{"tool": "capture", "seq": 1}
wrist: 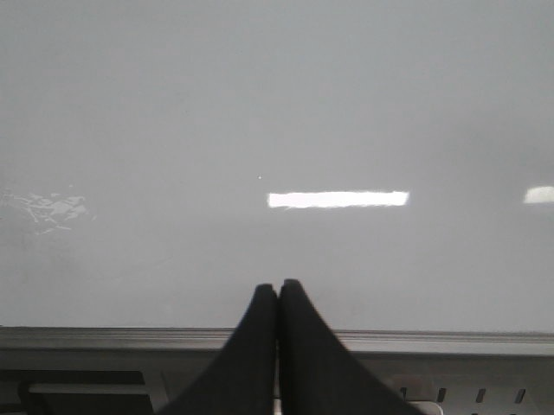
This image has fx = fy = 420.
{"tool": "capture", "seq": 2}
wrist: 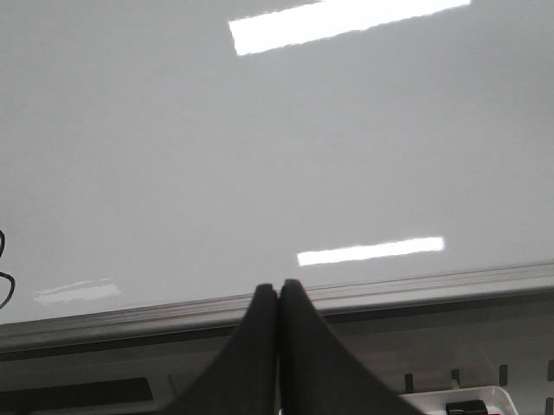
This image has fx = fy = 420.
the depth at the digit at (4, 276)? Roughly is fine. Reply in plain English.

Along the camera's viewing axis, the digit at (4, 276) is 35 centimetres out.

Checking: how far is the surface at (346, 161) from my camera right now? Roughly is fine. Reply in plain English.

The surface at (346, 161) lies at roughly 33 centimetres from the camera.

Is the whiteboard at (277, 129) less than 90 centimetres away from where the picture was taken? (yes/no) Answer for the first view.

Yes.

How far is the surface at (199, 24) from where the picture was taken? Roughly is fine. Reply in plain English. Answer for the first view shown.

Relative to the camera, the surface at (199, 24) sits at a depth of 37 centimetres.

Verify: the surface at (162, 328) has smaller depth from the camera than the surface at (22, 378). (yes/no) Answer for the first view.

Yes.

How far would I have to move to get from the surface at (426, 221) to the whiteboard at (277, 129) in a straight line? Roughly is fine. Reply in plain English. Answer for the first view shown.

The distance of the surface at (426, 221) from the whiteboard at (277, 129) is about 15 centimetres.

